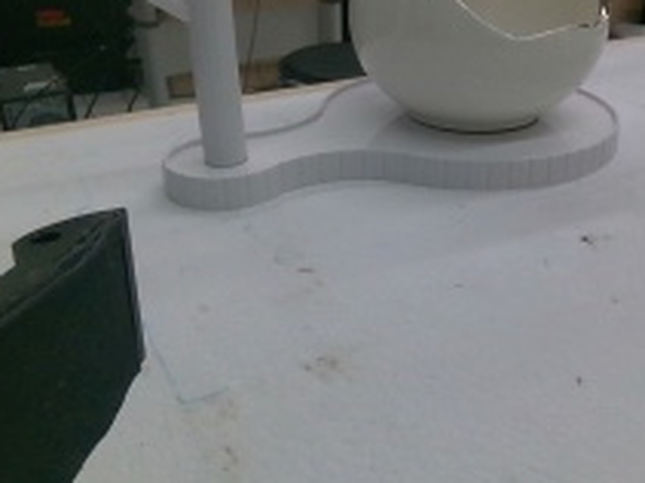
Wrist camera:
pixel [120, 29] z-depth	226.4 centimeters
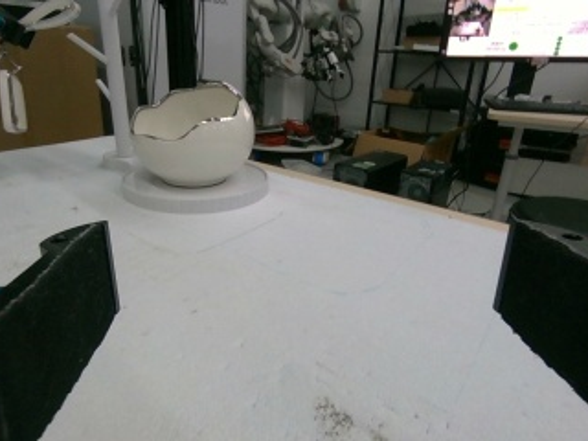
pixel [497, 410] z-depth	19.1 centimeters
